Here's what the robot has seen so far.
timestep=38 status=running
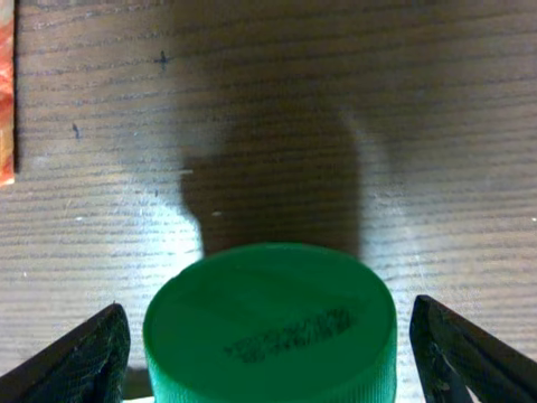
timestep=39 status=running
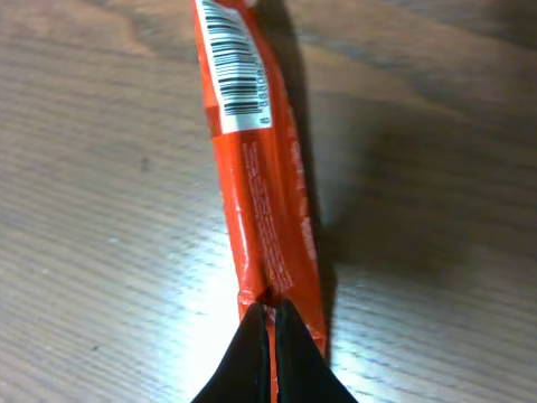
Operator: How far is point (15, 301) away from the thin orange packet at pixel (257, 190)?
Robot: ~12 cm
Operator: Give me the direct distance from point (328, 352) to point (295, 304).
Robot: ~3 cm
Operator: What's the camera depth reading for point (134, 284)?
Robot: ~13 cm
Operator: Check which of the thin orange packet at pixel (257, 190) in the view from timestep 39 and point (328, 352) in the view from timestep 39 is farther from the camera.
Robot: Point (328, 352) in the view from timestep 39
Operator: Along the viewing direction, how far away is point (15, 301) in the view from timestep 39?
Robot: ~15 cm
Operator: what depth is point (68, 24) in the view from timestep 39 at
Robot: ~13 cm
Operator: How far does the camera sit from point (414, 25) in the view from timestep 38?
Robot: ~10 cm
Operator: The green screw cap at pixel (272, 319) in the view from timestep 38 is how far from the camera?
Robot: ~8 cm
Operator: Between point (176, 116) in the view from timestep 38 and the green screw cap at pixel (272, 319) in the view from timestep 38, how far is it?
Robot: ~7 cm
